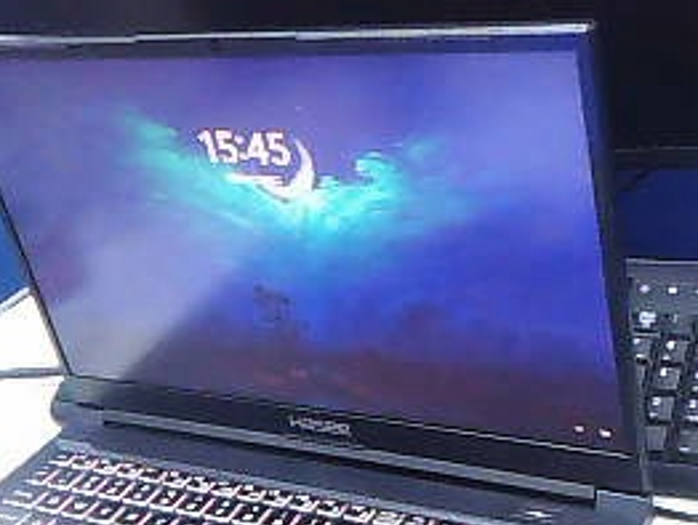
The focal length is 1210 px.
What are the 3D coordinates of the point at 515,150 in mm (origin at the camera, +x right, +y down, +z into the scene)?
(69, -47, 501)

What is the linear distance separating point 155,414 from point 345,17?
25.2cm

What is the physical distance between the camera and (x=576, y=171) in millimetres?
492

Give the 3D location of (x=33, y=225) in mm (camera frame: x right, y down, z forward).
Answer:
(-172, -20, 679)

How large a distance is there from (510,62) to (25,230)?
0.323 metres

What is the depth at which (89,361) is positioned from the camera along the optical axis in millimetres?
719

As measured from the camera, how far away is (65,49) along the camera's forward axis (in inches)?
23.52

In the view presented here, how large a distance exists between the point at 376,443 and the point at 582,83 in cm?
24.3

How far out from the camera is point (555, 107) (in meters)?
0.481

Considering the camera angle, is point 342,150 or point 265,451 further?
point 265,451

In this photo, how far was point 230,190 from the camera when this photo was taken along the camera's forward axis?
0.594 metres

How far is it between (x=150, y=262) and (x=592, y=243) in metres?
0.252

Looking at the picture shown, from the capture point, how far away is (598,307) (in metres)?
0.521

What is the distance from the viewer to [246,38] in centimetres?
54.2

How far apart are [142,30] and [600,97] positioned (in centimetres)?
34.6

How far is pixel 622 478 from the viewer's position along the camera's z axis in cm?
56.2

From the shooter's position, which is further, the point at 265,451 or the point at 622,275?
the point at 265,451

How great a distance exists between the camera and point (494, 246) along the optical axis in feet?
1.745

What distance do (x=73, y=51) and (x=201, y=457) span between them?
233 millimetres

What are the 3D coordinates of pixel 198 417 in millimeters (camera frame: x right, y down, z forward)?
(-85, 88, 695)
